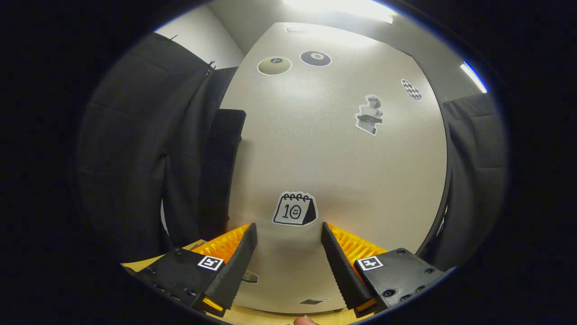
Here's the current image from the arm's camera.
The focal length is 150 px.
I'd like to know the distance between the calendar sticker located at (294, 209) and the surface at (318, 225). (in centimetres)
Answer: 3.4 cm
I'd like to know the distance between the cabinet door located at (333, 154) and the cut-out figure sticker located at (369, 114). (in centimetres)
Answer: 8.1 cm
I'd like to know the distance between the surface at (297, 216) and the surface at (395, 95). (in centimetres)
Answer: 24.6 cm
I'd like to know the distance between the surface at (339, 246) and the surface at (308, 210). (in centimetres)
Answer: 5.9 cm
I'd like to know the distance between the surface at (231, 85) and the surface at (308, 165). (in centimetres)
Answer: 16.8 cm
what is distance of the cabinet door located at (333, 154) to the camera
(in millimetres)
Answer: 149 mm
